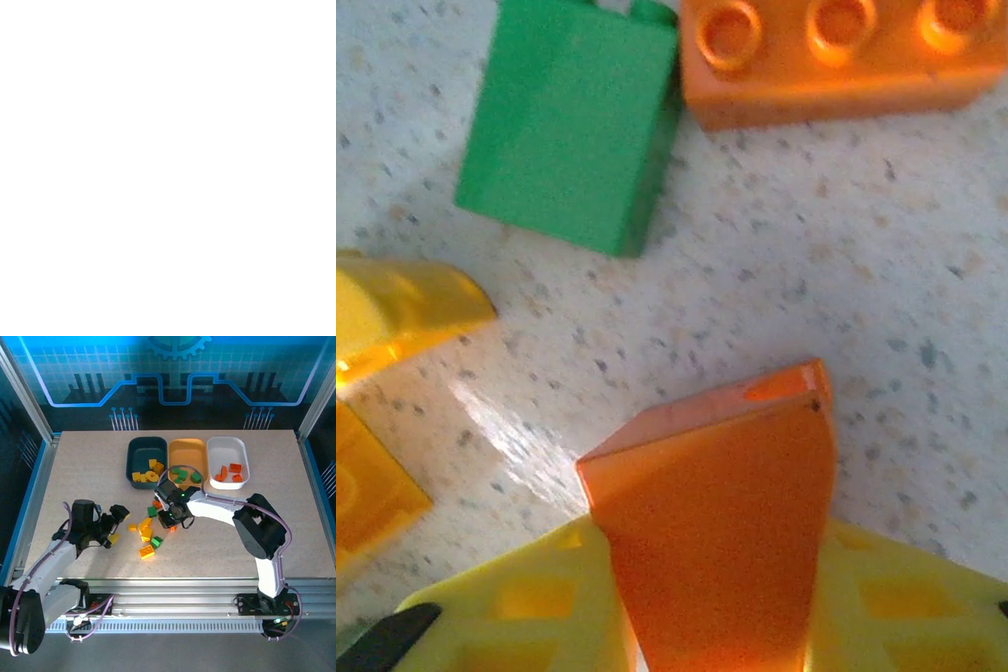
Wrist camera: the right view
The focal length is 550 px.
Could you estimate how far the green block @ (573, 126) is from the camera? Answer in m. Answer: 0.092m
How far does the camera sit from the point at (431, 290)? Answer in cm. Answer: 10.1cm
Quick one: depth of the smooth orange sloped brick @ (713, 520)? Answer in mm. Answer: 76mm
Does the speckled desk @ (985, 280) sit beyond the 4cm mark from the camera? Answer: Yep
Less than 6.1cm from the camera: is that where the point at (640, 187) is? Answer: Nope
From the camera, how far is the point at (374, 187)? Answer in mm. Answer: 119mm
